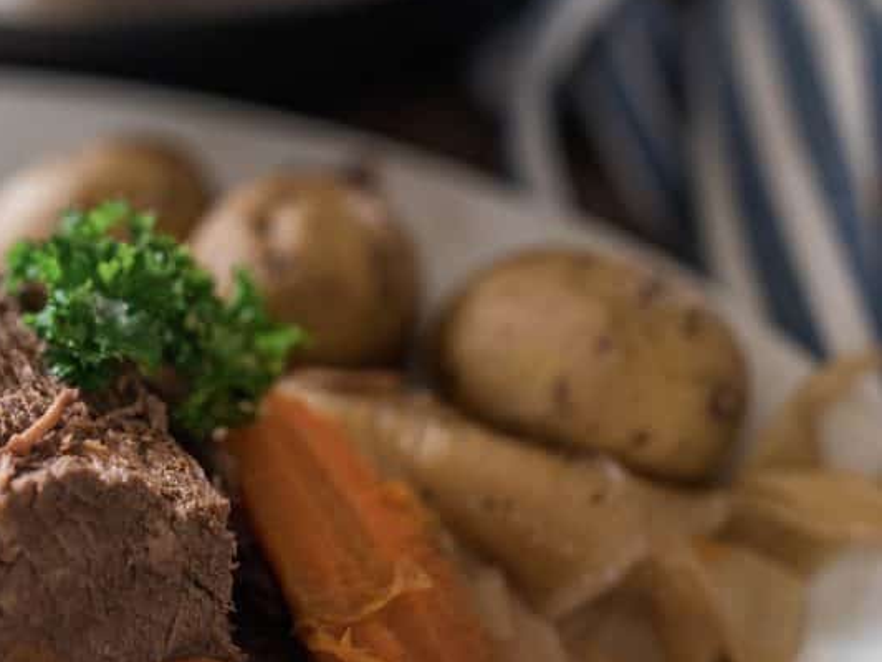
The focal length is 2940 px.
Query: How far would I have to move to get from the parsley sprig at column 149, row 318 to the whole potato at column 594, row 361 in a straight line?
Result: 104 mm
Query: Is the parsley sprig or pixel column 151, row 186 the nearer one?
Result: the parsley sprig
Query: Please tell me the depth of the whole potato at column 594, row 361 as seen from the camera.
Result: 567 mm
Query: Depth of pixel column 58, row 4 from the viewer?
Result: 671 mm
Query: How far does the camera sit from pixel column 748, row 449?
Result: 585 mm
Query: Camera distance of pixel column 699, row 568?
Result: 545 mm
